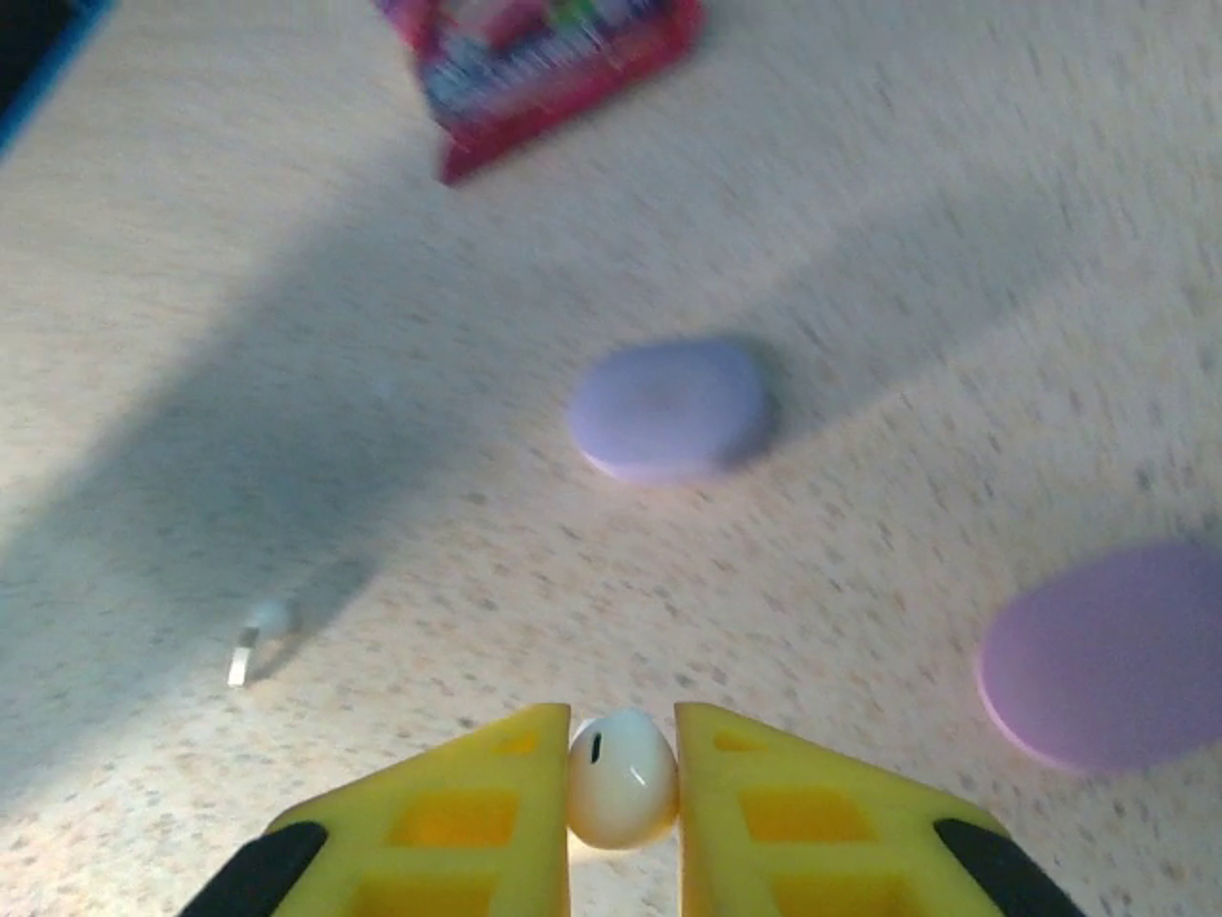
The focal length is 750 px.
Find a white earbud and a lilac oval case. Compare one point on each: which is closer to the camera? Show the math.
White earbud: at (621, 759), depth ≈ 8.7 cm
Lilac oval case: at (1100, 663), depth ≈ 15.3 cm
Depths: 8.7 < 15.3
Answer: white earbud
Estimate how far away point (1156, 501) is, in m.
0.183
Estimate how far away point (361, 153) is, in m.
0.367
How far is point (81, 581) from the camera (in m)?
0.325
